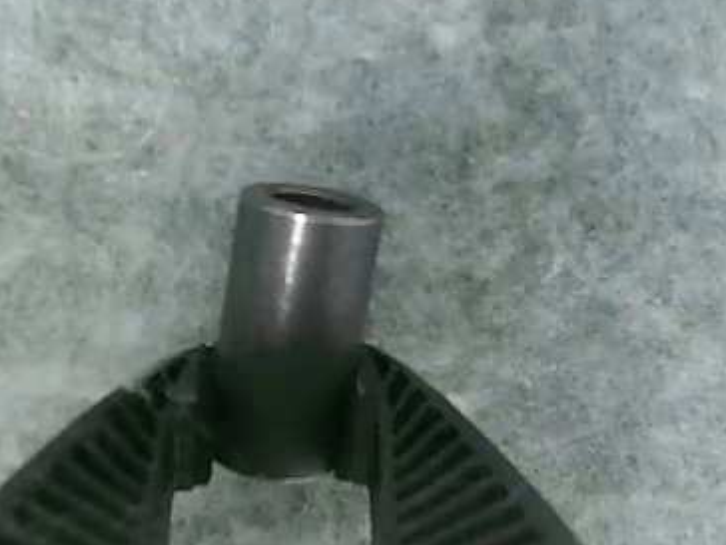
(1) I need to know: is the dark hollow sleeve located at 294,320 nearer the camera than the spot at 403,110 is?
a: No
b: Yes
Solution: b: Yes
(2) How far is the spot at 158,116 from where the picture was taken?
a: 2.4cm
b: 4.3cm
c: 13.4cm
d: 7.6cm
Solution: c: 13.4cm
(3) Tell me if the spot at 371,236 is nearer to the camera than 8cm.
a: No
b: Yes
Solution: a: No
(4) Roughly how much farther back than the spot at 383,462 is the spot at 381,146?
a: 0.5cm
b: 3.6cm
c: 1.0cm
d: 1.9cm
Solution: b: 3.6cm
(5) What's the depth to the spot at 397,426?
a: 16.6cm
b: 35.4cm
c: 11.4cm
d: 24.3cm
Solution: c: 11.4cm
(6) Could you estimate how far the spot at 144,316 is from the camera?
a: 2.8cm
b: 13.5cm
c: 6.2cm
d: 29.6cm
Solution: b: 13.5cm
